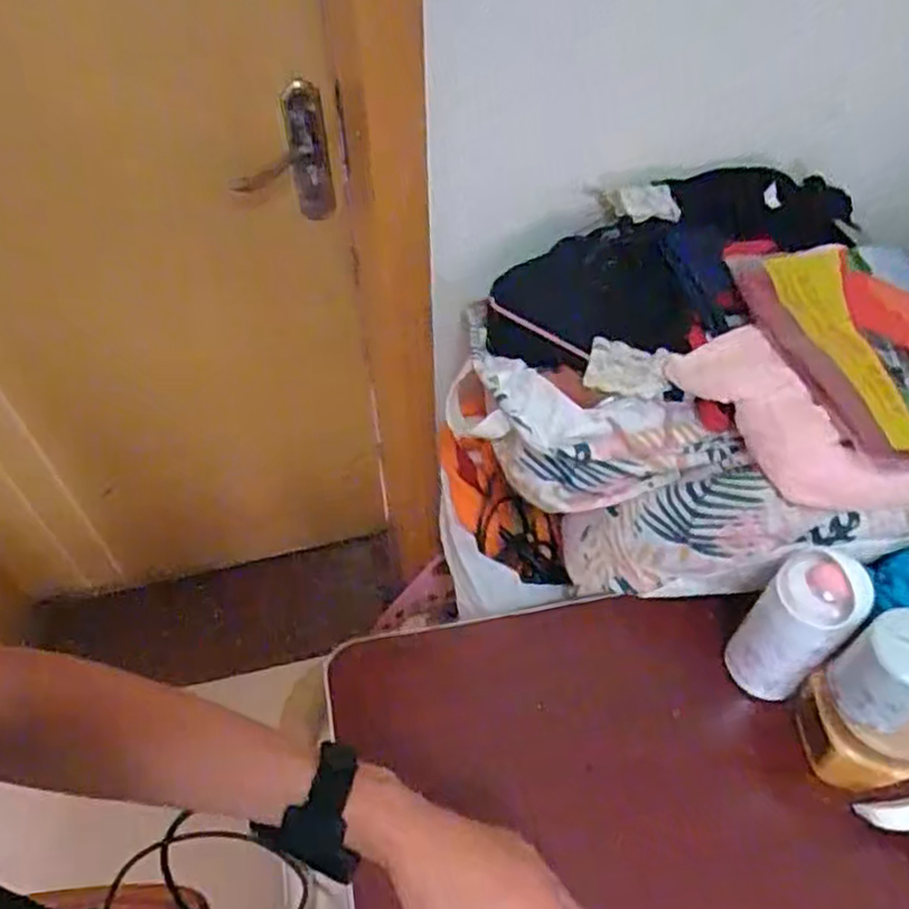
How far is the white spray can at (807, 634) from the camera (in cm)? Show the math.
Edges: (854, 559), (741, 690)
Actual span ≈ 15.1 cm
Apparent span = √((854 - 741)² + (690 - 559)²) = 173 px
Focal length ≈ 770 px
Distance = focal length · actual span / apparent span = 770 · 15.1 / 173 = 67.2 cm
